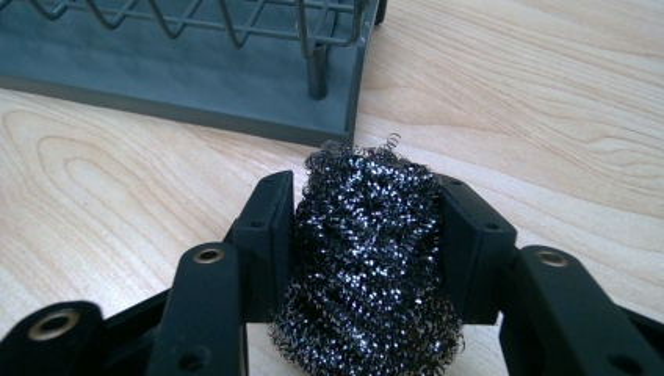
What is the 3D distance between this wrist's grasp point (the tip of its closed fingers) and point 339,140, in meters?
0.05

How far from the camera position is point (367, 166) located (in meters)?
0.09

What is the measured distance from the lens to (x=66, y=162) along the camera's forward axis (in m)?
0.16

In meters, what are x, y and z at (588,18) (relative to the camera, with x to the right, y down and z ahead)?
(0.151, -0.100, 0.198)

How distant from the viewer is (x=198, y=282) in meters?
0.06

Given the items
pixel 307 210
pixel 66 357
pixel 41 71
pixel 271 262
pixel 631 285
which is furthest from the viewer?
pixel 41 71

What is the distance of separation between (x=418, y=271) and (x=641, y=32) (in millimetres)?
216

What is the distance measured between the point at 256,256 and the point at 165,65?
130 millimetres

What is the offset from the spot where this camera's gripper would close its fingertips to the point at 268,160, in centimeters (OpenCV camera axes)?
(-3.8, -1.9, 4.5)

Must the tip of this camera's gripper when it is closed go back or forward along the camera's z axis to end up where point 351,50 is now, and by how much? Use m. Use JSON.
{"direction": "forward", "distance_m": 0.042}

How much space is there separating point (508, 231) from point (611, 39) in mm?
190

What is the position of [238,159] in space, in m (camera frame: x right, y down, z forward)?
(-0.043, -0.013, 0.158)

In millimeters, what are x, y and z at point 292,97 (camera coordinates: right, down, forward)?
(-17, -40, 151)

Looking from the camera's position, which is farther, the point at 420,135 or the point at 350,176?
the point at 420,135

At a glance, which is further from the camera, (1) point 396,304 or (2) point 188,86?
(2) point 188,86

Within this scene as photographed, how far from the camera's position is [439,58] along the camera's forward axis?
0.608 ft

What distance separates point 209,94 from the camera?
156 millimetres

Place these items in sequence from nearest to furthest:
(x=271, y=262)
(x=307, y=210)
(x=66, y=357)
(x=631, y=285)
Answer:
(x=66, y=357), (x=271, y=262), (x=307, y=210), (x=631, y=285)

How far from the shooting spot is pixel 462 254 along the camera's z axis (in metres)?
0.08

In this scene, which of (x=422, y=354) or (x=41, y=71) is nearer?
(x=422, y=354)

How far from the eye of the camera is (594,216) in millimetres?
143

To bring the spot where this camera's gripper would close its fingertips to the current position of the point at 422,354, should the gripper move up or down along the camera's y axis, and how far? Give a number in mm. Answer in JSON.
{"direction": "down", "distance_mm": 34}

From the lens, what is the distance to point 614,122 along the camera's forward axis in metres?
0.16

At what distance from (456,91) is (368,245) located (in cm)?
12.2

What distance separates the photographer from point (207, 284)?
0.198 feet
